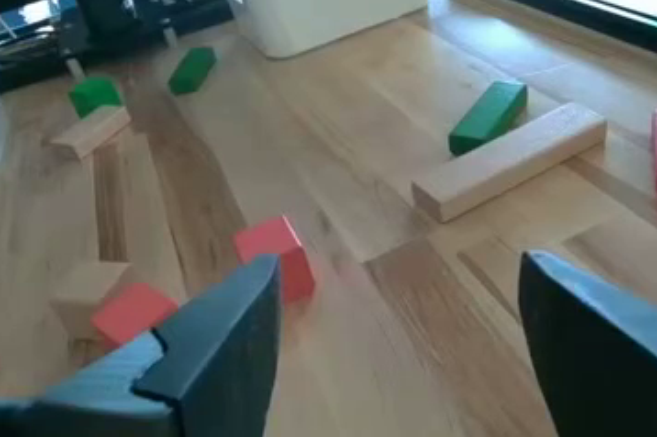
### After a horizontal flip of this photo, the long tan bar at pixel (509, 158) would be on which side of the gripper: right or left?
left

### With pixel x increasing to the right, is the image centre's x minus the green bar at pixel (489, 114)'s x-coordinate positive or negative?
negative

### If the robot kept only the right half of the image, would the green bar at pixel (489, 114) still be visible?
yes

